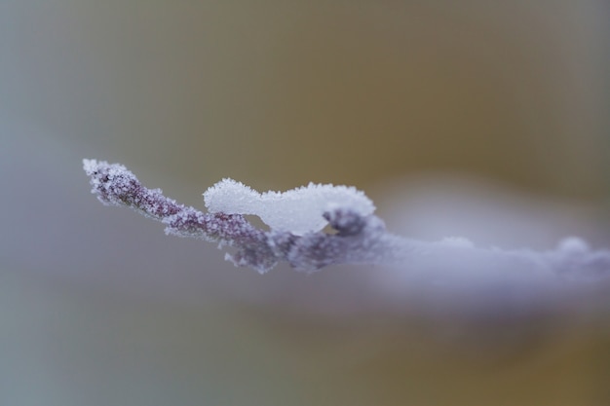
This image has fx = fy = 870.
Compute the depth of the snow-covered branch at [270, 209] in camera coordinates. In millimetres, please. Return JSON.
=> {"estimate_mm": 83}
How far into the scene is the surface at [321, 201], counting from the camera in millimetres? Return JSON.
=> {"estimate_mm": 79}
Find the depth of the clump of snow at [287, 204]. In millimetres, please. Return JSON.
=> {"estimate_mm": 82}
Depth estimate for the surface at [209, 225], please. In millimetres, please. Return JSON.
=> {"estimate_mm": 80}
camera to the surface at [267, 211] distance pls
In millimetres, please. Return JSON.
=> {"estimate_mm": 84}
